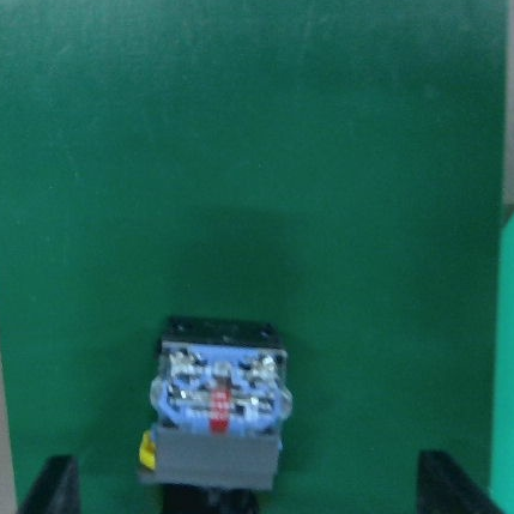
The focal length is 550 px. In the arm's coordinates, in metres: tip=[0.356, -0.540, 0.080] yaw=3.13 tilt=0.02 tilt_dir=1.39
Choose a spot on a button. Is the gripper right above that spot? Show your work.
Button: at (218, 413)
Spot straight below the gripper: (245, 469)
Offset right in the image ≈ -0.007 m
Offset up in the image ≈ 0.022 m
Image right, in the arm's axes = (cos(yaw), sin(yaw)) = (cos(3.13), sin(3.13)) = (-1.000, 0.012)
Image up, in the arm's axes = (-sin(yaw), cos(yaw)) = (-0.012, -1.000)
Move = offset right × image right + offset up × image up = -0.007 × (-1.000, 0.012) + 0.022 × (-0.012, -1.000) = (0.007, -0.022) m
New position = tip + move = (0.356, -0.540) + (0.007, -0.022) = (0.363, -0.562) m
Length of the move = √(0.007² + (-0.022)²) = 0.023 m
Lined up (within 0.02 m)? 0.023 ≥ 0.02, so no
